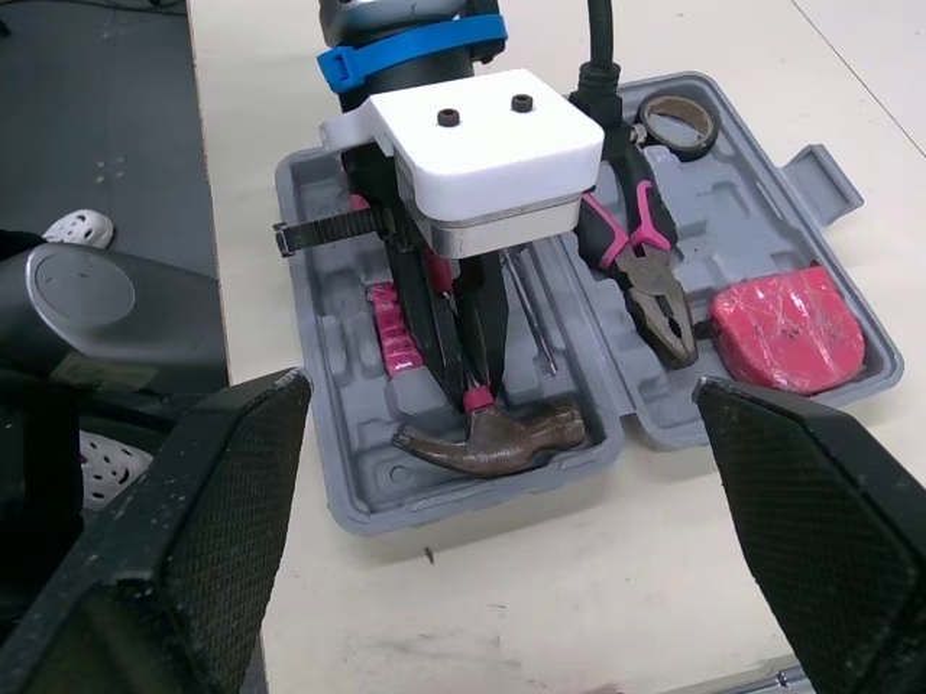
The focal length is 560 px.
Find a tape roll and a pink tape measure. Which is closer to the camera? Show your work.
Tape roll: at (677, 125), depth: about 30.5 cm
Pink tape measure: at (789, 330), depth: about 24.1 cm
Depths: 24.1 < 30.5
Closer: pink tape measure
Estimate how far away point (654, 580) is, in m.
0.224
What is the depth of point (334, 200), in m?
0.295
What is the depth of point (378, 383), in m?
0.245
